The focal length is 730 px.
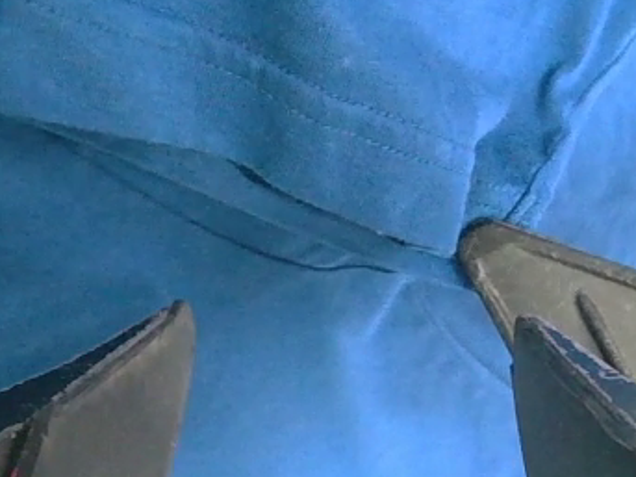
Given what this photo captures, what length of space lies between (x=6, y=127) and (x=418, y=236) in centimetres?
9.3

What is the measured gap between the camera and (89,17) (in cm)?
13.3

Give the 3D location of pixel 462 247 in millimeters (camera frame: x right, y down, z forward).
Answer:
(40, 2, 196)

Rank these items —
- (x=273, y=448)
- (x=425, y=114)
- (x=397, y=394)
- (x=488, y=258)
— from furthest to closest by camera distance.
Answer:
(x=397, y=394) > (x=273, y=448) > (x=488, y=258) > (x=425, y=114)

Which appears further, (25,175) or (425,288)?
(425,288)

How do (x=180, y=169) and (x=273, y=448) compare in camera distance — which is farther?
(x=273, y=448)

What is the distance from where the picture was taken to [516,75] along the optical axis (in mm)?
204

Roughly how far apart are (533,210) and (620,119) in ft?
0.280

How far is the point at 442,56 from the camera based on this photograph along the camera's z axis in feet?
0.585

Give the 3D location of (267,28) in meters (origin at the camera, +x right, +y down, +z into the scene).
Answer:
(-0.010, -0.043, 0.149)

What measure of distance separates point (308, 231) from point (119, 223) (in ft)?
0.141

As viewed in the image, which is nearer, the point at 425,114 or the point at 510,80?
the point at 425,114

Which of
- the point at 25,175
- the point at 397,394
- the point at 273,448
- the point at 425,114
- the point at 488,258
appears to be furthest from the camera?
the point at 397,394

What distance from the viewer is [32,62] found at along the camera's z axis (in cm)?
13.2

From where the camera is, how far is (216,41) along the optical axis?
0.147 meters

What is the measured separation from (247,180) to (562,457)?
0.290 ft

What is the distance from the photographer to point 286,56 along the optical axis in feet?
0.499

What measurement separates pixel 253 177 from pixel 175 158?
0.058ft

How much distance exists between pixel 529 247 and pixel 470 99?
0.043 metres

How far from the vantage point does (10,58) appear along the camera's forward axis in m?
0.130

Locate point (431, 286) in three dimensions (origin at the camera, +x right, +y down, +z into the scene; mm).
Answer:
(39, 16, 244)

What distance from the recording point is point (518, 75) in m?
0.204

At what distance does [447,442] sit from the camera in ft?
0.995
